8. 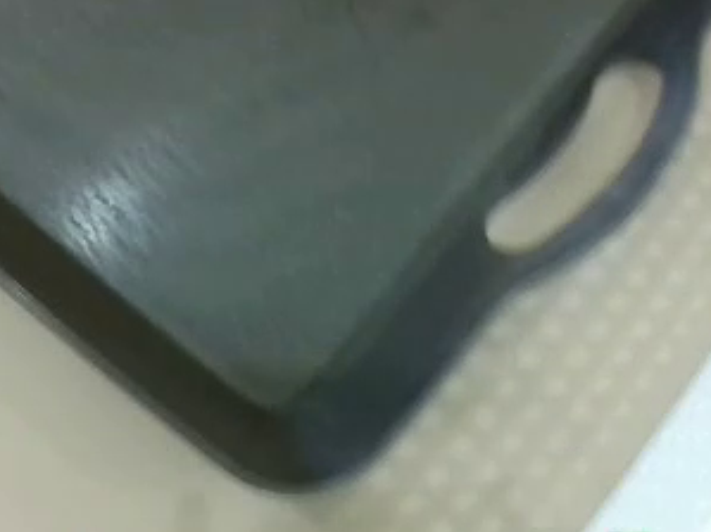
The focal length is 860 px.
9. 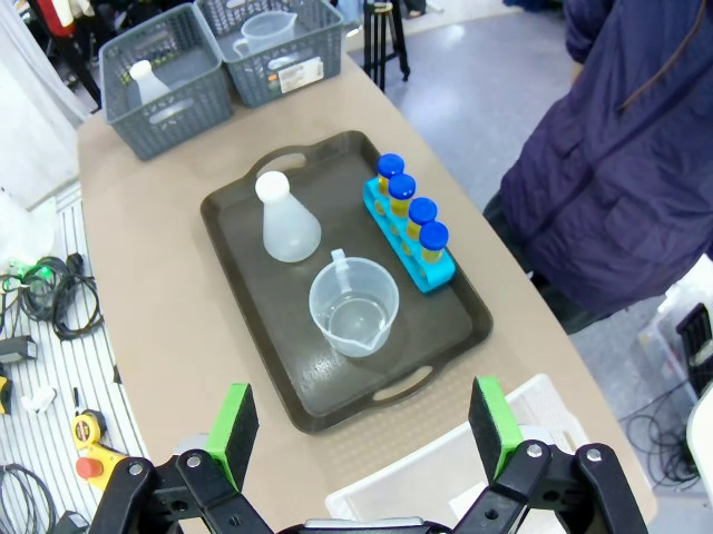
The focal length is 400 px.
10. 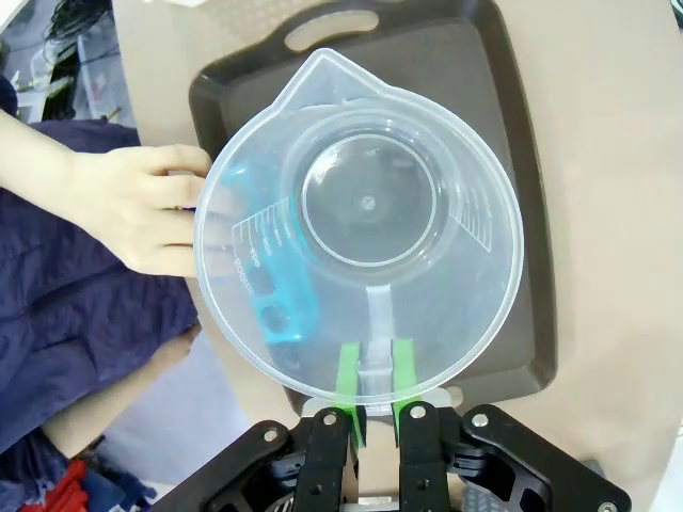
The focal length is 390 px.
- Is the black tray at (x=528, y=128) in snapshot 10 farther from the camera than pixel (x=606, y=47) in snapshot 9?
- no
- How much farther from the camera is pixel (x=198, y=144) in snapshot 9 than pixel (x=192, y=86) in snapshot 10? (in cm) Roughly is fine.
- 36 centimetres
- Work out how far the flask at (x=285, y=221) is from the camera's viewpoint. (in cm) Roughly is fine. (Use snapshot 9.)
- ~50 centimetres
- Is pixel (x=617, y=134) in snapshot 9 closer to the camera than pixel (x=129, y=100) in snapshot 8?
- no
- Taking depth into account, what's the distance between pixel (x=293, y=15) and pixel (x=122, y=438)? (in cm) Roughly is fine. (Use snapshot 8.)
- ~14 centimetres
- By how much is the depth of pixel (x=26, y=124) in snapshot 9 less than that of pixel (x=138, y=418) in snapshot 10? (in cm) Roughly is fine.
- 62 centimetres
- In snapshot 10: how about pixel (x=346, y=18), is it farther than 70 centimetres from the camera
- no
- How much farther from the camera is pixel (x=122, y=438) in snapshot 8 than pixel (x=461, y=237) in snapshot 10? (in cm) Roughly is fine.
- 9 centimetres
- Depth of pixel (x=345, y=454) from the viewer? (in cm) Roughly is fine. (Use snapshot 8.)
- ~24 centimetres
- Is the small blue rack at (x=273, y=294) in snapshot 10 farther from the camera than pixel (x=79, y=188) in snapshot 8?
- no
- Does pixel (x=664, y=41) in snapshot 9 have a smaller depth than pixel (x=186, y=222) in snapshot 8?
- no
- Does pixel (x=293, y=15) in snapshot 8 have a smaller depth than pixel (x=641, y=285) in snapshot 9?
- yes
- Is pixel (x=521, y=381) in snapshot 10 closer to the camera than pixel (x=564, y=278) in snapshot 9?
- yes
